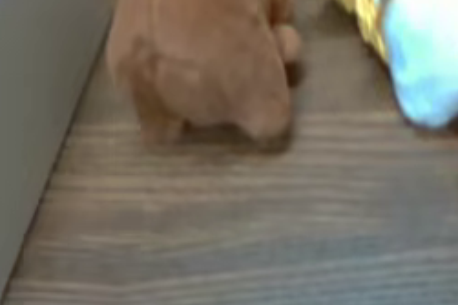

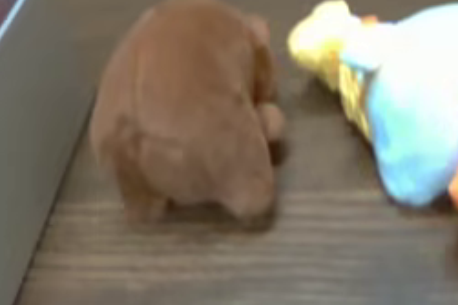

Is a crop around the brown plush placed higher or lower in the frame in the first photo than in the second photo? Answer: Higher
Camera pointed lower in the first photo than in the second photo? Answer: Yes
